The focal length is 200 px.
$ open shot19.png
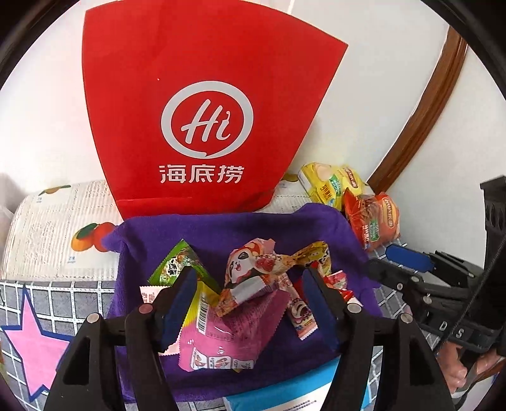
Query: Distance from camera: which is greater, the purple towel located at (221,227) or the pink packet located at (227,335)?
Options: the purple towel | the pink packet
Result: the purple towel
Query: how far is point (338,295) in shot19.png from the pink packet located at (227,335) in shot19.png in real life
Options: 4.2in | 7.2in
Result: 4.2in
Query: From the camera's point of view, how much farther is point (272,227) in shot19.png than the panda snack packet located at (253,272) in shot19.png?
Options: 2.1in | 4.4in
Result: 4.4in
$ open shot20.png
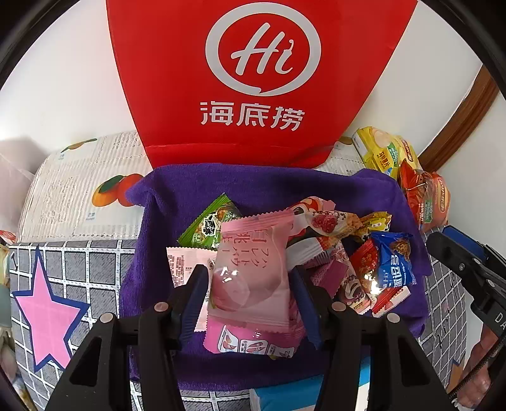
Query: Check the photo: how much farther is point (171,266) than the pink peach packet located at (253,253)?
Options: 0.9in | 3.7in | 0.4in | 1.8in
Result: 1.8in
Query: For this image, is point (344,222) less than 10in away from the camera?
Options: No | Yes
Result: Yes
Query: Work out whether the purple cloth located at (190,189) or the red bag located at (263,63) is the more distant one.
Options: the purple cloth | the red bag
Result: the purple cloth
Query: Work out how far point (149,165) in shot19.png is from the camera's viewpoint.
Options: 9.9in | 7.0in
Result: 7.0in
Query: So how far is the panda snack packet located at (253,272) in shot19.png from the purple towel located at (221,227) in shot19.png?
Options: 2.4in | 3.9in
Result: 3.9in
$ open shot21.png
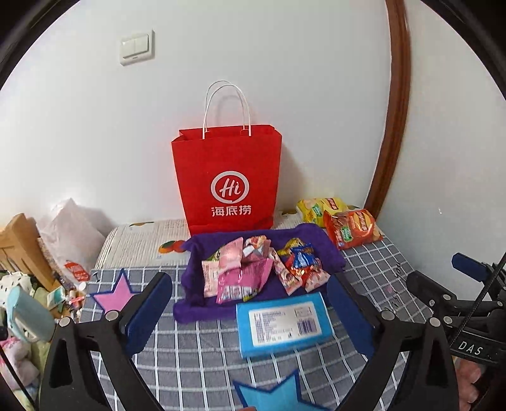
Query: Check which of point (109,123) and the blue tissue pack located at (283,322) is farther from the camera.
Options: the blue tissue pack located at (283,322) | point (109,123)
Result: point (109,123)
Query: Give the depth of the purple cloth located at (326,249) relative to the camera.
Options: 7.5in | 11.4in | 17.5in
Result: 17.5in
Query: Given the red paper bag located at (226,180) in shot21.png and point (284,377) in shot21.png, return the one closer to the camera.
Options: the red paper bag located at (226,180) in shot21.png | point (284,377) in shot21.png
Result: point (284,377) in shot21.png
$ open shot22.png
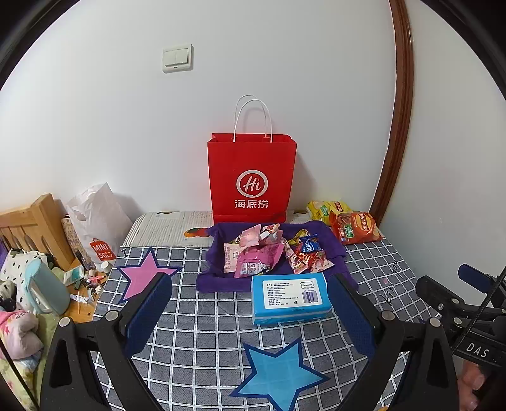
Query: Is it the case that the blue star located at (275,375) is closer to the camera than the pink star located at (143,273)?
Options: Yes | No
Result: Yes
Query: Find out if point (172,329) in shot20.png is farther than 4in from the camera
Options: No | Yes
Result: No
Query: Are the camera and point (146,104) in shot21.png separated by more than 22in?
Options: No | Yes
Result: No
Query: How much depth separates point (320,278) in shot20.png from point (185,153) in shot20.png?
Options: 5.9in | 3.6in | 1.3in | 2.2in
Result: 2.2in
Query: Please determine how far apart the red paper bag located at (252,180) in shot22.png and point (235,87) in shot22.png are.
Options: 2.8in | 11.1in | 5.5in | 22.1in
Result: 11.1in
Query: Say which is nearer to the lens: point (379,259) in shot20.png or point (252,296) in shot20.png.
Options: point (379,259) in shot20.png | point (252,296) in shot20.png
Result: point (252,296) in shot20.png
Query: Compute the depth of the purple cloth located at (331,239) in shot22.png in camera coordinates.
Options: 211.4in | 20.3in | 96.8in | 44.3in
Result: 20.3in
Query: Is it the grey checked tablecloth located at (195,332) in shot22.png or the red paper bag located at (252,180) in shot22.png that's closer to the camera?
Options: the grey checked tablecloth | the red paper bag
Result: the grey checked tablecloth
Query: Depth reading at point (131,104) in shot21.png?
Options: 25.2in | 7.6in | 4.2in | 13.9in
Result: 13.9in
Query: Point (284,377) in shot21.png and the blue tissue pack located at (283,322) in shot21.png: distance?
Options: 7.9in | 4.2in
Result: 4.2in
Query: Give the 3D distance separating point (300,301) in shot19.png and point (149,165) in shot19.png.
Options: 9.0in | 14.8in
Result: 9.0in
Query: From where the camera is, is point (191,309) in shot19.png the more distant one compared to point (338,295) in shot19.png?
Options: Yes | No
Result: Yes
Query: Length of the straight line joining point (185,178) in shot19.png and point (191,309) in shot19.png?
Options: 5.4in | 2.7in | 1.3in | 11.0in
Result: 5.4in
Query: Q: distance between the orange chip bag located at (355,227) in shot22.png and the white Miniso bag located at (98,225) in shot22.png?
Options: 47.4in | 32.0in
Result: 32.0in
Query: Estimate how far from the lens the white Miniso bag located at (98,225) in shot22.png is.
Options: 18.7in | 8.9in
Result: 18.7in
